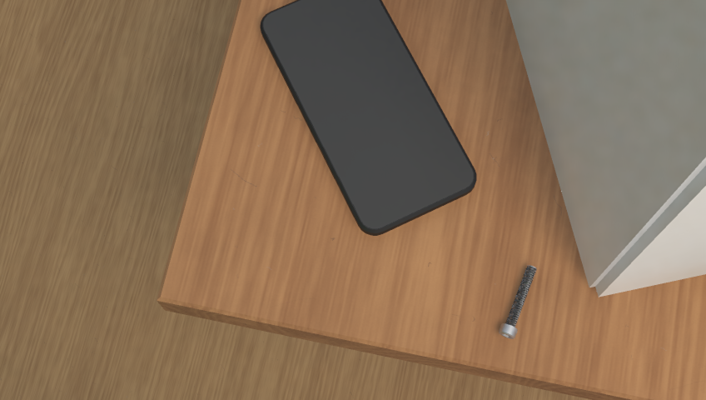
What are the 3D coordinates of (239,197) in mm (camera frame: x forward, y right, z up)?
(593, -64, 2)

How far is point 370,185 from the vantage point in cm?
58.6

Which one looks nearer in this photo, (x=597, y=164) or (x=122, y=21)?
(x=597, y=164)

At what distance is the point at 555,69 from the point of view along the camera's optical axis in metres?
0.55

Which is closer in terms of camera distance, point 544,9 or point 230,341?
point 544,9

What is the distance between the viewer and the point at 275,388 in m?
1.25

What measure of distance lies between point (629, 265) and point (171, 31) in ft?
3.28

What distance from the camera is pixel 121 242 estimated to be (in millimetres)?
1306

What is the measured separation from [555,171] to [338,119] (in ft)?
0.42

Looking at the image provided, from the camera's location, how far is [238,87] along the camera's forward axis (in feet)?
2.01

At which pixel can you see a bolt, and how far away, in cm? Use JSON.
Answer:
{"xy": [518, 304], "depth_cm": 56.5}

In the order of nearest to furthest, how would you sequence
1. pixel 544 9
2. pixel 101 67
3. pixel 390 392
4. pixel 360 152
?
pixel 544 9 → pixel 360 152 → pixel 390 392 → pixel 101 67

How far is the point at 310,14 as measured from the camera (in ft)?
2.03

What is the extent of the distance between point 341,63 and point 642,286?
0.21m

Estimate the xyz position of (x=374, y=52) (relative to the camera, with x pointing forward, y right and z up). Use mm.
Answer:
(611, 12, 86)

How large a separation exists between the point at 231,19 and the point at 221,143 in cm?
82.9

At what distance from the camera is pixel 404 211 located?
58.1 centimetres

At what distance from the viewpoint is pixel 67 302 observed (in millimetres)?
1282
